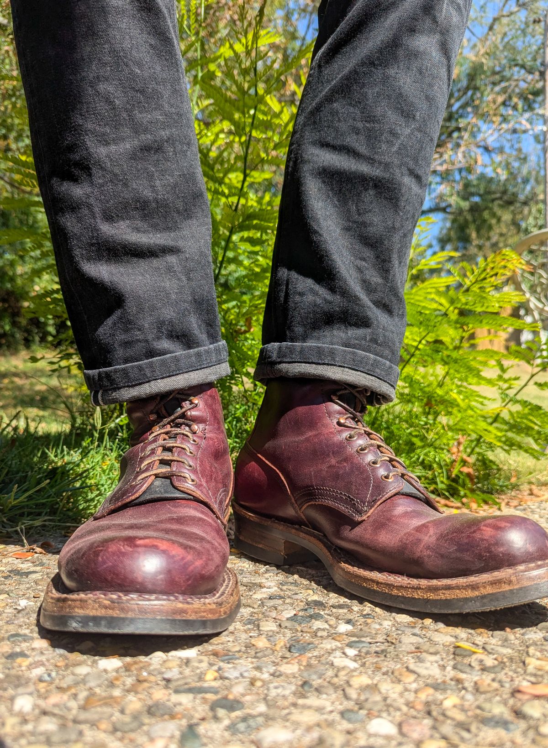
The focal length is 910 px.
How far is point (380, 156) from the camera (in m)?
0.683
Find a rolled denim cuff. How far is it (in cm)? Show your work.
Location: (157, 374)
Endpoints: (90, 389), (228, 360)
Size in pixels = sqrt((228 - 90)**2 + (389 - 360)**2) = 141 px
Actual size ~ 10.1 cm
Distance from the camera = focal length * actual size / size in pixels = 910 * 10.1 / 141 = 65.2 cm
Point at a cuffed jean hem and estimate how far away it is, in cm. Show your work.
Location: (329, 366)
Endpoints: (259, 354), (397, 379)
Size in pixels = sqrt((397 - 259)**2 + (379 - 354)**2) = 140 px
Actual size ~ 10.5 cm
Distance from the camera = focal length * actual size / size in pixels = 910 * 10.5 / 140 = 68.2 cm
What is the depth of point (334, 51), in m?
0.702
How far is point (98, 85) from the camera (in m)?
0.625
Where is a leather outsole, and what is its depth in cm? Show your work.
Location: (140, 609)
Endpoints: (41, 611), (239, 608)
Size in pixels = sqrt((239 - 41)**2 + (611 - 608)**2) = 198 px
Actual size ~ 12.0 cm
Distance from the camera = focal length * actual size / size in pixels = 910 * 12.0 / 198 = 55.2 cm
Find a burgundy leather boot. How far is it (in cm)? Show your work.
Location: (155, 530)
Endpoints: (117, 631), (211, 387)
Size in pixels = sqrt((211 - 117)**2 + (631 - 387)**2) = 261 px
Actual size ~ 17.0 cm
Distance from the camera = focal length * actual size / size in pixels = 910 * 17.0 / 261 = 59.3 cm
